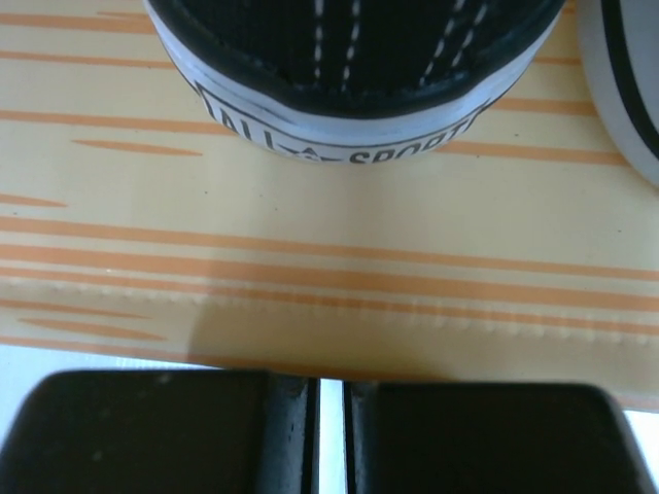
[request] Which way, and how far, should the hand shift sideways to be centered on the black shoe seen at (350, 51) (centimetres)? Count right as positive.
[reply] 0.3
